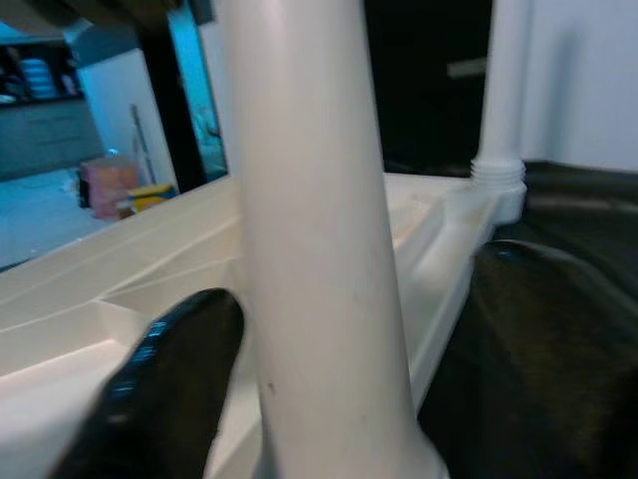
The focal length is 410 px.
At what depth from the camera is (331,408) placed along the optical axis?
80 millimetres

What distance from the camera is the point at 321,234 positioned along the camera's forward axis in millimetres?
76

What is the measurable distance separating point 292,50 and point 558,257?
0.213 ft

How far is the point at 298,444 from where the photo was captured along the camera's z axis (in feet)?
0.257

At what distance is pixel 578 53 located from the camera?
1.581ft

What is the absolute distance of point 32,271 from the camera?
0.972ft

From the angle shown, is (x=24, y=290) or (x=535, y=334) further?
(x=24, y=290)

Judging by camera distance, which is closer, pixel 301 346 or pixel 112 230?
pixel 301 346

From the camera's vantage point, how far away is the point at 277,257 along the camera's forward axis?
7.8cm

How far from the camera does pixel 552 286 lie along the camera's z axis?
0.073 m

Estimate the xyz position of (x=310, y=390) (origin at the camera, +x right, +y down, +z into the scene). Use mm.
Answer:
(-2, 30, 79)

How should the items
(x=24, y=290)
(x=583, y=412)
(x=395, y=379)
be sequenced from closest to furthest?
(x=583, y=412) < (x=395, y=379) < (x=24, y=290)

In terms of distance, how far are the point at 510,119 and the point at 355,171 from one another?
37.4cm

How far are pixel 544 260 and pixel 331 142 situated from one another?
0.156 feet

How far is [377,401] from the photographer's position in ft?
0.273

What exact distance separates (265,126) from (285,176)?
0.034ft

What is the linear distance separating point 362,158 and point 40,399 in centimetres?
22.8

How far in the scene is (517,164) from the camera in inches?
15.45

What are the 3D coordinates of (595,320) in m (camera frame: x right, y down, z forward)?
(0.045, 0.014, 0.066)

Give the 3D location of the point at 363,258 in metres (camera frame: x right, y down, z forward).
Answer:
(0.009, 0.005, 0.079)

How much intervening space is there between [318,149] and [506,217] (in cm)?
37.2

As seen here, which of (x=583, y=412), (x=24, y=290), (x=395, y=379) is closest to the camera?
(x=583, y=412)

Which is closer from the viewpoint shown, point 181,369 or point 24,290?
point 181,369
